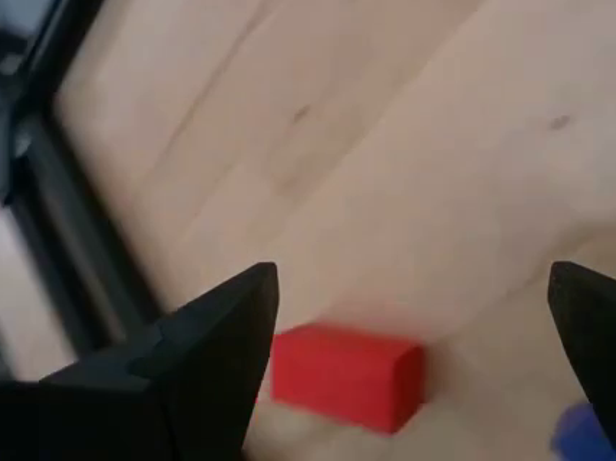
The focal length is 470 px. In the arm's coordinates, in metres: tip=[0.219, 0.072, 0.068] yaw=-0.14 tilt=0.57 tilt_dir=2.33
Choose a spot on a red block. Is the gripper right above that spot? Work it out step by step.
Red block: at (348, 373)
Where the gripper would land: (488, 253)
Gap right in the image ≈ -0.049 m
Gap up in the image ≈ -0.046 m
Image right, in the arm's axes = (cos(yaw), sin(yaw)) = (cos(-0.14), sin(-0.14)) = (0.990, -0.140)
Image up, in the arm's axes = (-sin(yaw), cos(yaw)) = (0.140, 0.990)
Move = gap right · image right + gap up · image up = -0.049 · (0.990, -0.140) + (-0.046) · (0.140, 0.990) = (-0.055, -0.039) m
Target = tip + move = (0.219, 0.072) + (-0.055, -0.039) = (0.164, 0.033) m
Length of the move = √((-0.055)² + (-0.039)²) = 0.067 m
Lined up (within 0.02 m)? 0.067 ≥ 0.02, so no
